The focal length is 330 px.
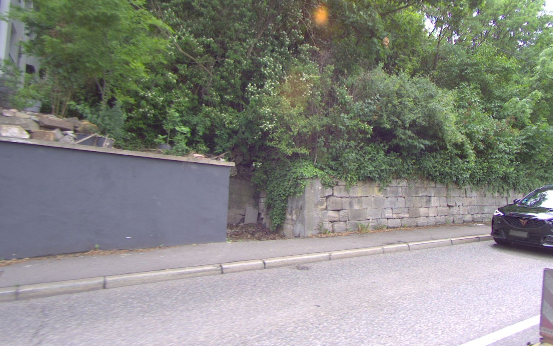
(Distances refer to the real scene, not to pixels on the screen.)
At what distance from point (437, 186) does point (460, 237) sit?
2.80 metres

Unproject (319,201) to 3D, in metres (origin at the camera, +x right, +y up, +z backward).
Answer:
(1.09, -0.68, -8.12)

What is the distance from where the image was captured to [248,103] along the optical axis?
9.59 meters

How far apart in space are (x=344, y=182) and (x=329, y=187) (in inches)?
20.0

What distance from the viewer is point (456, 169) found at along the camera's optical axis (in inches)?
430

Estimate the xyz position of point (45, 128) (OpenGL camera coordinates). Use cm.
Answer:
(-420, 77, -599)

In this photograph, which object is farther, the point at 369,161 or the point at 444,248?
the point at 369,161

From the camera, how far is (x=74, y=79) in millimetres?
6311

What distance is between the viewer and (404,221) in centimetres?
966

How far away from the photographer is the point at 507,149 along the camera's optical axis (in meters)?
11.9

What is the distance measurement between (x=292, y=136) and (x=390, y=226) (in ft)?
12.2

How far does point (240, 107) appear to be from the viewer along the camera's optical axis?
34.1ft

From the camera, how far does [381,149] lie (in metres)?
9.09

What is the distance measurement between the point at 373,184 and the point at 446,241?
233 centimetres

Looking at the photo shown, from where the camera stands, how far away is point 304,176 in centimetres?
795

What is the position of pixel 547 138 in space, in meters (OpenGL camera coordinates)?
(10.75, 1.33, -12.77)

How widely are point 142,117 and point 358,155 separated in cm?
597

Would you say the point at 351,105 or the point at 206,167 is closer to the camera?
the point at 206,167

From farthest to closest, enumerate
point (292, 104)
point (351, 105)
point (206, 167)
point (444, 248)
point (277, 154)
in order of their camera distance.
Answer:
point (292, 104) > point (277, 154) > point (351, 105) > point (444, 248) > point (206, 167)

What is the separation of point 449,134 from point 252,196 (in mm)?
6101

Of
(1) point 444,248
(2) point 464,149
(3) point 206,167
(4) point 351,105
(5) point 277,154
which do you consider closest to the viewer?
(3) point 206,167

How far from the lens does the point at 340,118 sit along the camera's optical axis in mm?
8184

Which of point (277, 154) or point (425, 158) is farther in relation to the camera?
point (425, 158)
